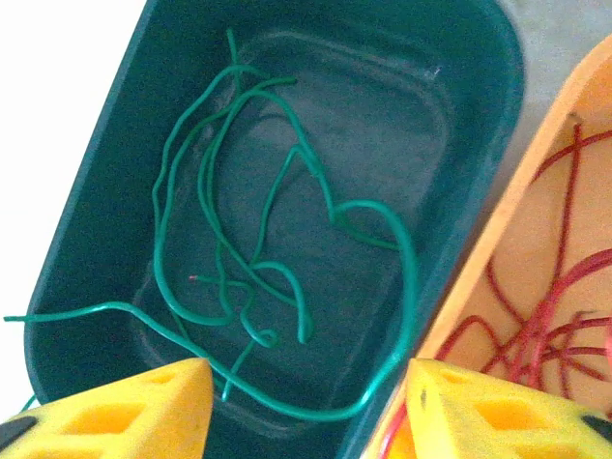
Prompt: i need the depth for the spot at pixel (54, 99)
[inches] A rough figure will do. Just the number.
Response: 10

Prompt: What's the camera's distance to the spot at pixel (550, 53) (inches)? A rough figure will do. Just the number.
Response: 8

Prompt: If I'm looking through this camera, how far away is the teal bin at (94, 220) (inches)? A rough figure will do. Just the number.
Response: 7

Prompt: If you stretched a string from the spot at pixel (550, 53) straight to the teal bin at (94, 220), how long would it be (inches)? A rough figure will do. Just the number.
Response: 10

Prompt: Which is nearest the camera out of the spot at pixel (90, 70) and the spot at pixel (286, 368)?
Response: spot at pixel (286, 368)

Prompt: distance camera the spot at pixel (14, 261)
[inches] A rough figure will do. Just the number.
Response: 10

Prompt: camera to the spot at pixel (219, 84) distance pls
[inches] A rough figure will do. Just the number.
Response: 9

